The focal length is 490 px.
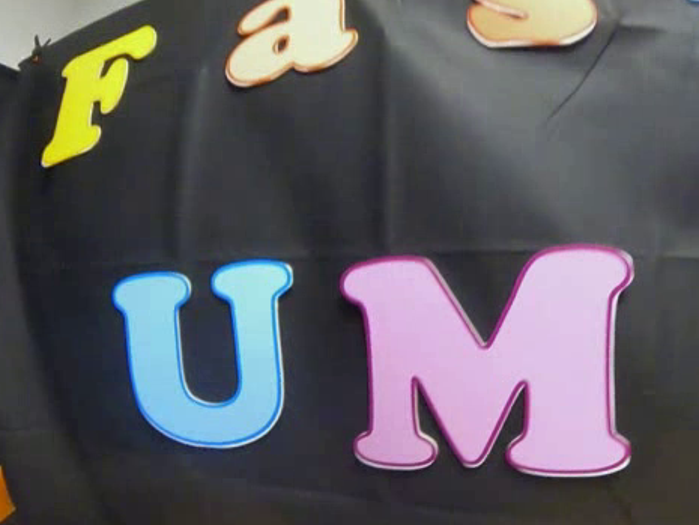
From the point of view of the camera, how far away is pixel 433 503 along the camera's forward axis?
555 millimetres

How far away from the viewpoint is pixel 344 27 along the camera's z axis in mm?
703

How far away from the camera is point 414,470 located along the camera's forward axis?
0.57 metres

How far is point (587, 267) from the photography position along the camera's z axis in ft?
1.65

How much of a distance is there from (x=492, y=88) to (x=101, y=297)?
29.03 inches

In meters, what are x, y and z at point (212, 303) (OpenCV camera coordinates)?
(-0.205, 0.064, 0.696)

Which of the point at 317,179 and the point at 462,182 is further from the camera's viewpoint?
the point at 317,179

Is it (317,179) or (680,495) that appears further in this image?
(317,179)

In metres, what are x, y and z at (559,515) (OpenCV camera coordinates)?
(0.265, 0.358, 0.489)

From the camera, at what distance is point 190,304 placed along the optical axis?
71.1 centimetres

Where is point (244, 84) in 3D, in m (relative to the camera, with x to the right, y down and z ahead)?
(-0.180, -0.342, 0.750)

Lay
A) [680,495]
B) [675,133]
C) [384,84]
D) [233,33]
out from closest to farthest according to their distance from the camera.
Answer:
[680,495], [675,133], [384,84], [233,33]

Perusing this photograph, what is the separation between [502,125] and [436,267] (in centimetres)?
23.1

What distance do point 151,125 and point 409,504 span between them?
82.3cm

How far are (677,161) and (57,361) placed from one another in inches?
43.77

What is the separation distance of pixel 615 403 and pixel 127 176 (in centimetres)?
86.1

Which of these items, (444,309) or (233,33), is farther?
(233,33)

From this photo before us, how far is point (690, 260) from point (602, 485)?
0.33 m

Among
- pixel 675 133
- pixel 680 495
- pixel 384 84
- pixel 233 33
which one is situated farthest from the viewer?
pixel 233 33

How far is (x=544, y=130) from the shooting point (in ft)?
1.86

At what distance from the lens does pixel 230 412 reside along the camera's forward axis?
0.67 metres

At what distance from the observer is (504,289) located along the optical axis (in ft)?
1.78

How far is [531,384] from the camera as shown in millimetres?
513
